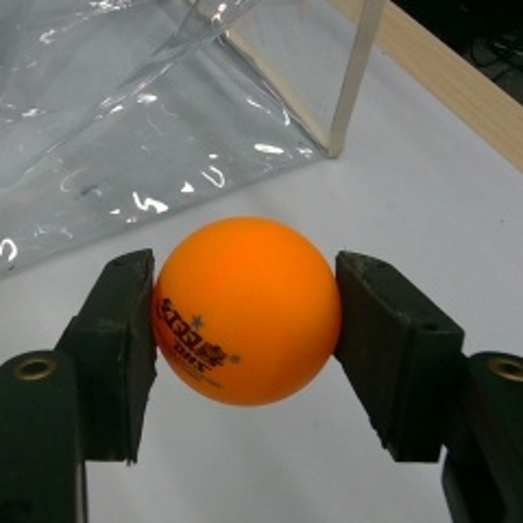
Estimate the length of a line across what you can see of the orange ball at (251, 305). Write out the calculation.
Actual size ~ 3.2 cm
Edge pixels: (179, 378), (312, 245)
Size in the image = sqrt((312 - 179)**2 + (378 - 245)**2) = 188 px
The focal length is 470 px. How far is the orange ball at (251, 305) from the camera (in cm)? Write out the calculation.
Depth = focal length * actual size / size in the image = 470 * 3.2 / 188 = 8.0 cm
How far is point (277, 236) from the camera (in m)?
0.081
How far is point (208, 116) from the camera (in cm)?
32.0
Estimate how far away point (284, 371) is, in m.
0.076
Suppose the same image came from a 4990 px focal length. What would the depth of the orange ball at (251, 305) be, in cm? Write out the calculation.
Depth = focal length * actual size / size in the image = 4990 * 3.2 / 188 = 84.9 cm
